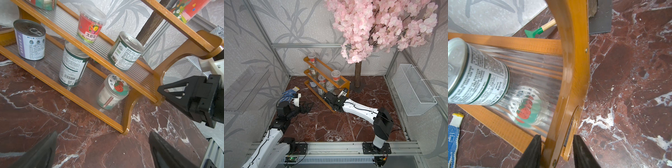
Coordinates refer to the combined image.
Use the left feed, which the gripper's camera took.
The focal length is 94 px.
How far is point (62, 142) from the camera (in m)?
0.233
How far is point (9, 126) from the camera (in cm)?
20.8
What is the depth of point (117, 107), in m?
0.380
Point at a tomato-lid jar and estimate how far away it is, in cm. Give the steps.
Location: (114, 93)
Edge pixels: (103, 87), (121, 100)
Apparent size = √((121 − 103)² + (100 − 87)²) = 22 px
Real size ≈ 6.8 cm
Distance from the camera = focal length × real size / apparent size = 94 × 6.8 / 22 = 29.1 cm
